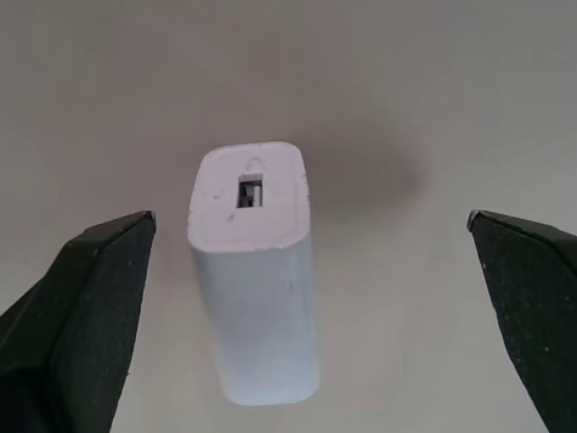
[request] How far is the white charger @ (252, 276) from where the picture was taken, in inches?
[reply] Close to 3.7 inches.
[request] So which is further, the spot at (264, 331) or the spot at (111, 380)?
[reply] It would be the spot at (264, 331).
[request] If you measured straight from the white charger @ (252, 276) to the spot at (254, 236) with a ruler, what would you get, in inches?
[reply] Around 0.3 inches, point to point.
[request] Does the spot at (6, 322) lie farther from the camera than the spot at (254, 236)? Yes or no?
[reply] no
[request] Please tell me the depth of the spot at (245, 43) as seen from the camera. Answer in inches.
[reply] 4.0 inches, roughly.
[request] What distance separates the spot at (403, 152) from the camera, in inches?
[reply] Estimated at 4.7 inches.
